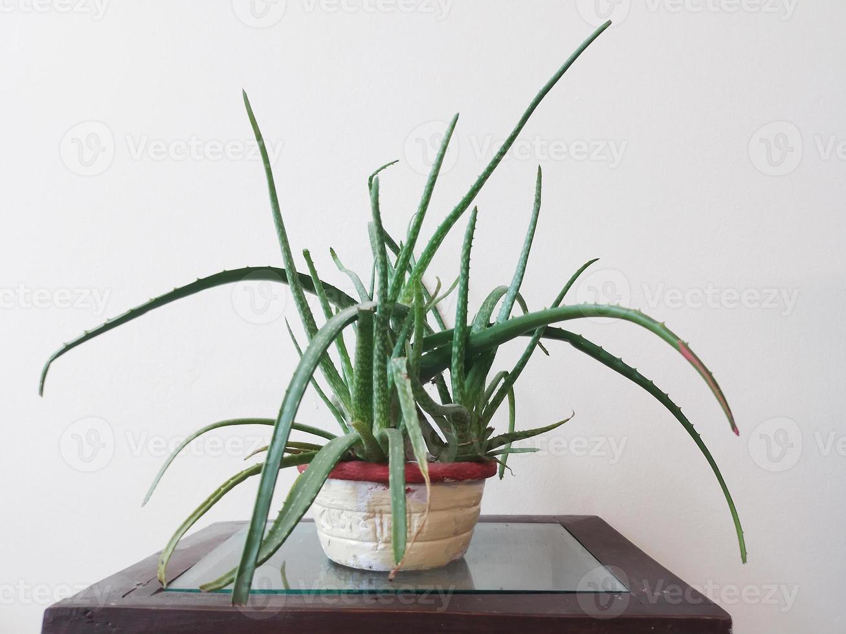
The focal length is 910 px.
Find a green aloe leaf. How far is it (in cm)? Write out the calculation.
Pixel: (289, 264)
Endpoints: (244, 92), (347, 409)
Span in pixels = √((347 − 244)² + (409 − 92)²) = 333 px
True span ≈ 37.0 cm
Depth = focal length × true span ÷ span in pixels = 910 × 37.0 ÷ 333 = 101.1 cm
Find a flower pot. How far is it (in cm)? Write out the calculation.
Pixel: (371, 513)
Endpoints: (314, 523), (481, 501)
Span in pixels = √((481 − 314)² + (523 − 501)²) = 168 px
True span ≈ 18.0 cm
Depth = focal length × true span ÷ span in pixels = 910 × 18.0 ÷ 168 = 97.5 cm
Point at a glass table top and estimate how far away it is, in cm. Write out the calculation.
Pixel: (465, 576)
Endpoints: (171, 582), (608, 569)
Span in pixels = √((608 − 171)² + (582 − 569)²) = 437 px
True span ≈ 49.0 cm
Depth = focal length × true span ÷ span in pixels = 910 × 49.0 ÷ 437 = 102.0 cm
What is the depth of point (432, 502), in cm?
97.0
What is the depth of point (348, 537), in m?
0.983
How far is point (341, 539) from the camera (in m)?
0.989
